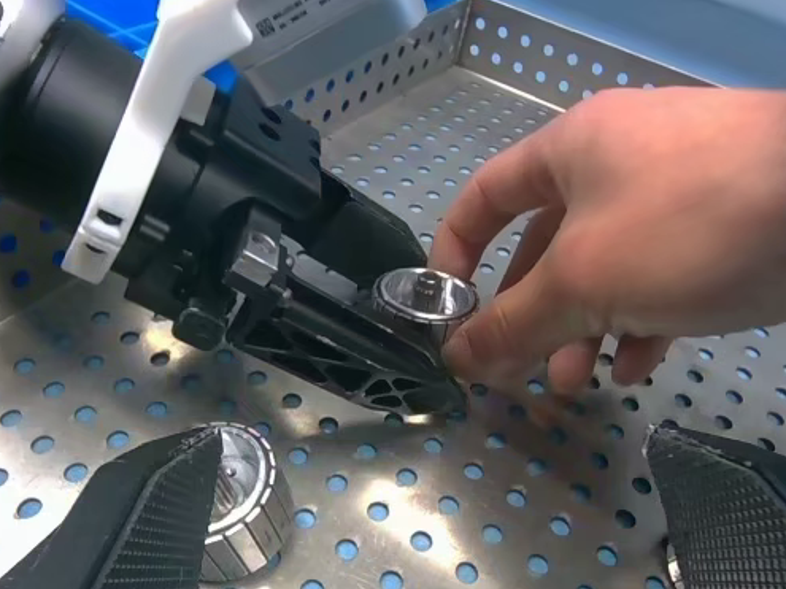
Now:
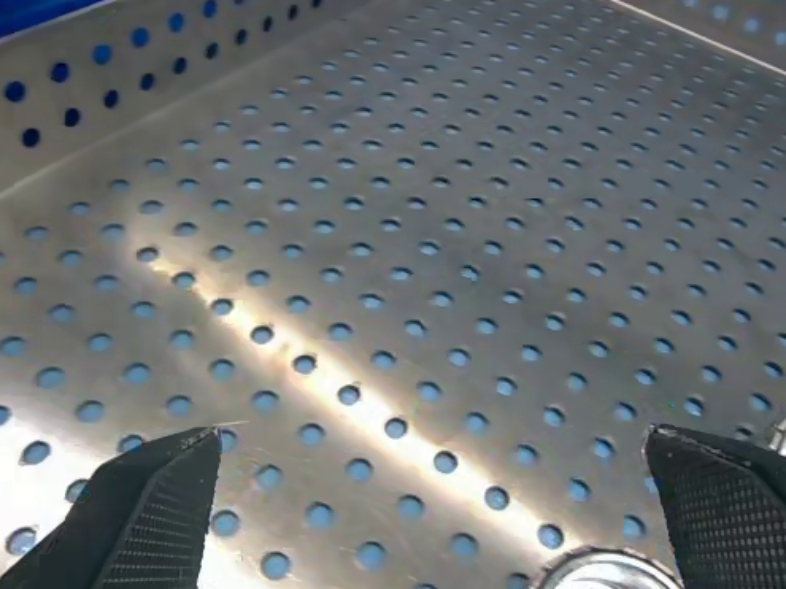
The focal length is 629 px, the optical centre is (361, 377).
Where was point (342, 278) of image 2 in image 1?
hidden
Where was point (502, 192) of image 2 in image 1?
hidden
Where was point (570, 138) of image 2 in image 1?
hidden
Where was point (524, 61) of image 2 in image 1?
hidden
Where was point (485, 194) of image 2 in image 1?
hidden
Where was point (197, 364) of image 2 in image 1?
hidden
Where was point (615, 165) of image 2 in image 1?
hidden
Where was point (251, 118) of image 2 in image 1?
hidden
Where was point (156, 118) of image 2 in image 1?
hidden
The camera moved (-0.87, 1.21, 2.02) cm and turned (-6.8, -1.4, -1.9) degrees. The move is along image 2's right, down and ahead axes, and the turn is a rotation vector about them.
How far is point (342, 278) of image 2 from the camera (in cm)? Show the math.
In image 1: hidden, so can't triangulate
Depth ≈ 19.7 cm
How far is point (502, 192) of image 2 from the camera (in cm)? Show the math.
In image 1: hidden, so can't triangulate
Depth ≈ 23.1 cm
